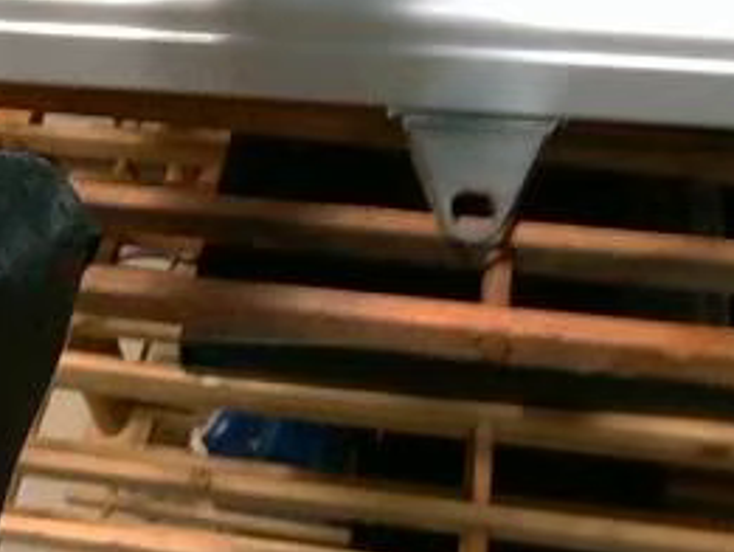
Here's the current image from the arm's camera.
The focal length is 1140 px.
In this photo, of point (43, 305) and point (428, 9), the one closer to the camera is point (43, 305).
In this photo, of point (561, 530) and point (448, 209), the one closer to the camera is point (448, 209).
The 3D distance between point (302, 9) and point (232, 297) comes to 78 mm.
